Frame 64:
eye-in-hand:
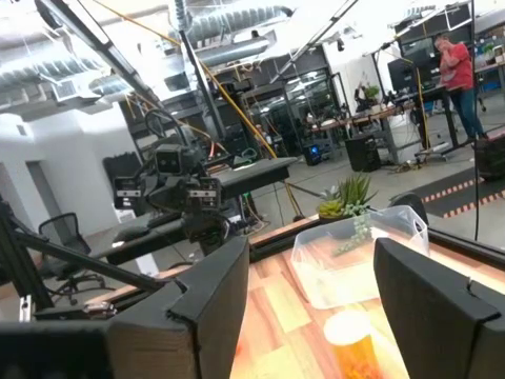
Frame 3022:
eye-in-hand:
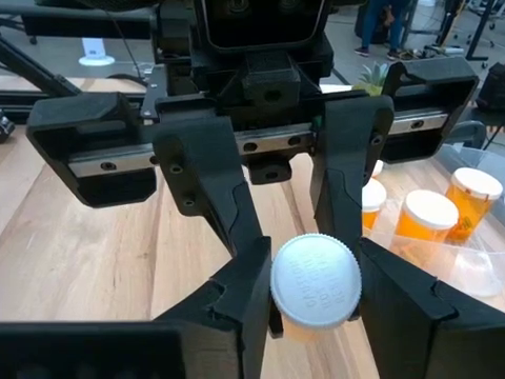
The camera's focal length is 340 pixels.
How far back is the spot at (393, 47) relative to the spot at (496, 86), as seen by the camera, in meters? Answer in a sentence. Along the optical axis, the spot at (393, 47) is offset behind the spot at (496, 86) by 1.55 m.
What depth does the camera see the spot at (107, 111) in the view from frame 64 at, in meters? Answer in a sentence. The distance between the lens and the spot at (107, 111) in the view from frame 64 is 5.11 m.
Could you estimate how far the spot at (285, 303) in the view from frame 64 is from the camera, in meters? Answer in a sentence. Along the camera's viewing axis, the spot at (285, 303) in the view from frame 64 is 0.55 m out.
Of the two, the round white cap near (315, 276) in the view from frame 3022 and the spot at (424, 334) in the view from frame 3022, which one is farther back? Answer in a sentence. Of the round white cap near (315, 276) in the view from frame 3022 and the spot at (424, 334) in the view from frame 3022, the more remote from the camera is the round white cap near (315, 276) in the view from frame 3022.
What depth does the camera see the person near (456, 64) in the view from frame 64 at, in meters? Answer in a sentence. The z-distance from the camera to the person near (456, 64) in the view from frame 64 is 3.69 m.
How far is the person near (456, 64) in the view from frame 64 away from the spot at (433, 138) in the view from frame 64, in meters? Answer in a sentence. A straight line from the person near (456, 64) in the view from frame 64 to the spot at (433, 138) in the view from frame 64 would be 1.16 m long.
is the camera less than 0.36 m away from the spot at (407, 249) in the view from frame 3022 yes
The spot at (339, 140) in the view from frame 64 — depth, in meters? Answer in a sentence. The estimated depth of the spot at (339, 140) in the view from frame 64 from the camera is 5.32 m.
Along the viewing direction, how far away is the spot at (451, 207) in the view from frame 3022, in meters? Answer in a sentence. The spot at (451, 207) in the view from frame 3022 has a depth from the camera of 0.28 m.
